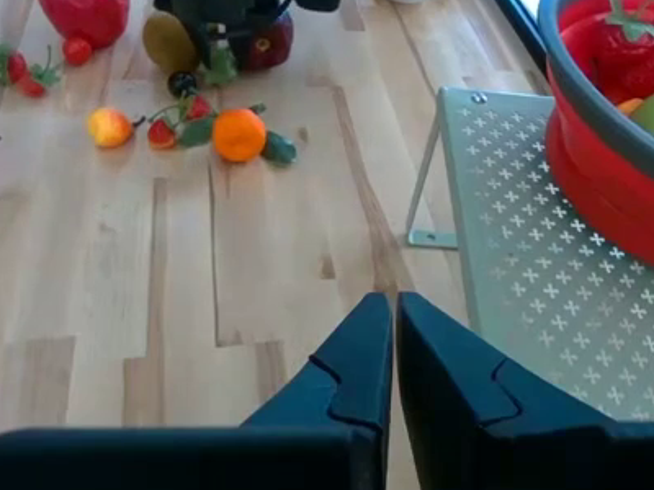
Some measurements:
A gripper closing on the orange fruit at [237, 129] needs an opening of about 4.2 centimetres.
By my estimate, the brown kiwi at [169, 46] is 47.8 centimetres from the camera.
Measured in 3D, the distance from the orange fruit at [237, 129] to the brown kiwi at [169, 46] is 12.5 centimetres.
